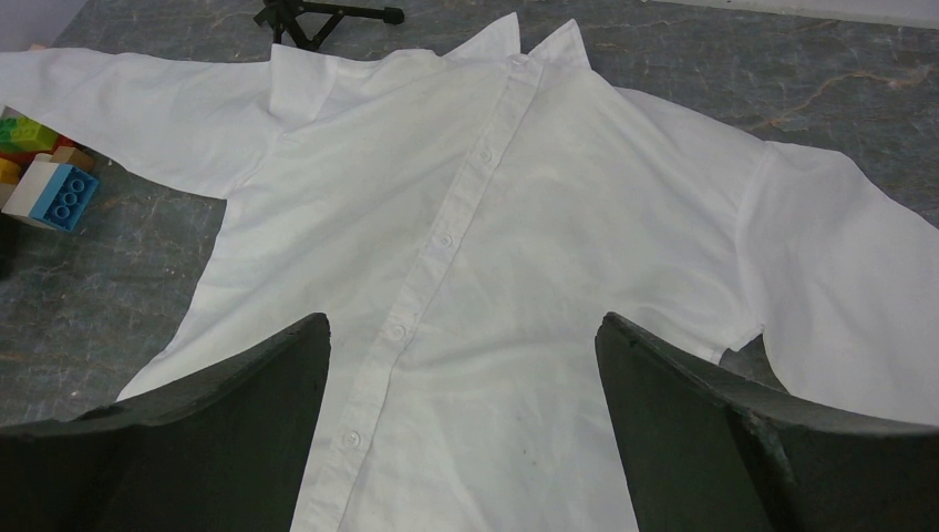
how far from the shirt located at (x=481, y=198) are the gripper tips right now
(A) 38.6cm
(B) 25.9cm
(B) 25.9cm
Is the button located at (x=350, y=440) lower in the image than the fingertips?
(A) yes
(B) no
(A) yes
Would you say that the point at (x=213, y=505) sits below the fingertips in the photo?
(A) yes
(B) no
(A) yes
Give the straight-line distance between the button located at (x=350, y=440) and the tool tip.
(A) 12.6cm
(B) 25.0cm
(B) 25.0cm
